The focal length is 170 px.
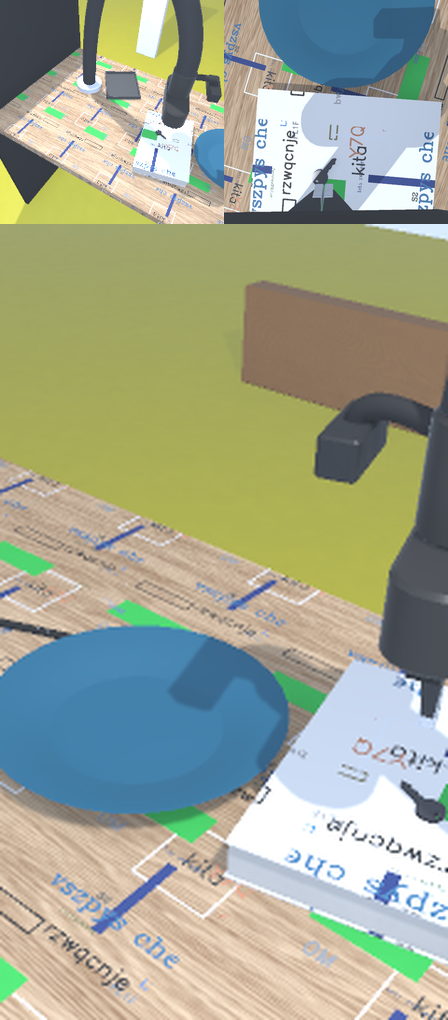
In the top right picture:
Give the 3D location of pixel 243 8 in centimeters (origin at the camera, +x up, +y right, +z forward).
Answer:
(13.7, -12.3, 23.0)

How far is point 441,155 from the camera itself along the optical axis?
223 millimetres

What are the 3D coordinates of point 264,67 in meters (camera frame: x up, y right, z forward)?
(0.059, -0.095, 0.230)

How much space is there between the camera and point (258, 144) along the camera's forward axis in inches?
7.96

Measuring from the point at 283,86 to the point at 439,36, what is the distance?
0.694 feet

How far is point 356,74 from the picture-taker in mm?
210

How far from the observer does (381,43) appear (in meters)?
0.22

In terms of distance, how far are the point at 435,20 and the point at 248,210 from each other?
0.35 metres

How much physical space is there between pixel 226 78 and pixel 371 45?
0.20 metres

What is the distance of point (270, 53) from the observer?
229mm

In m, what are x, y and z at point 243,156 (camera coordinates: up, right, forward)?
(-0.059, -0.124, 0.232)

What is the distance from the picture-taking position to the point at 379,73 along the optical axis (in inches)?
8.13

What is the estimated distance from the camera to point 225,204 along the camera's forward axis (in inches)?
9.18

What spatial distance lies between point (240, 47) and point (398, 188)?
0.870 ft

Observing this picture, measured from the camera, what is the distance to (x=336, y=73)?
21.2 centimetres

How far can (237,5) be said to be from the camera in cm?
23.0
